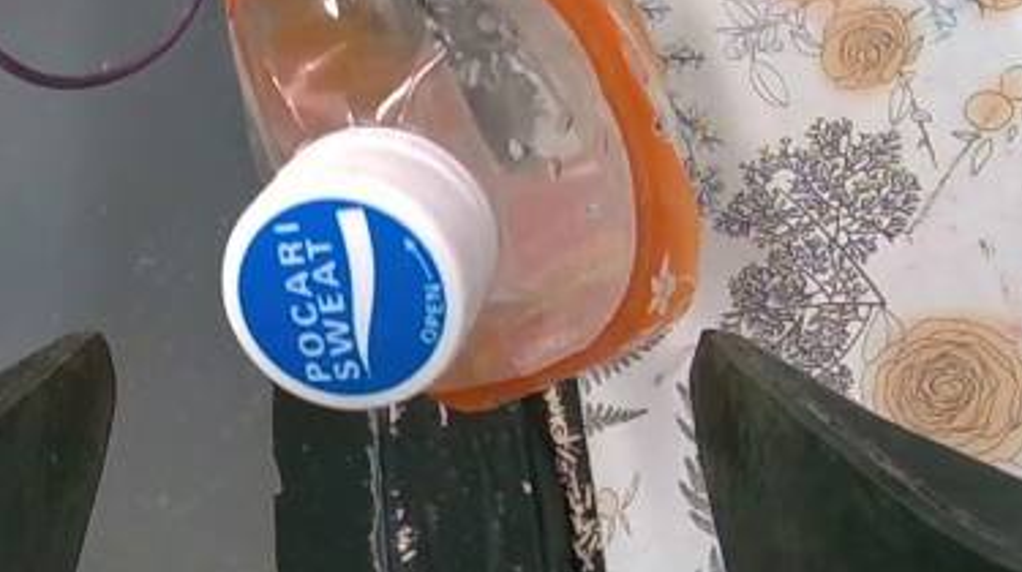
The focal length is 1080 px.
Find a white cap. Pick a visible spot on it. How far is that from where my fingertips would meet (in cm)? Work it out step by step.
Where the fingertips would meet: at (402, 354), depth: about 14.9 cm
White cap: at (361, 265), depth: about 12.0 cm
Ahead = object depth - fingertip depth = 12.0 - 14.9 = -2.9 cm
Right of the fingertips: about -0.4 cm
Down from the fingertips: about -1.4 cm
Distance = sqrt(ahead^2 + right^2 + down^2) = sqrt((-2.9)^2 + (-0.4)^2 + (-1.4)^2) = 3.2 cm
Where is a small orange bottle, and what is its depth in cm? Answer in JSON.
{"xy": [475, 230], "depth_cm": 12.5}
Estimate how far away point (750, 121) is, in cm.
33.6
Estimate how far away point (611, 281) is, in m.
0.17
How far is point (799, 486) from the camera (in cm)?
10.9
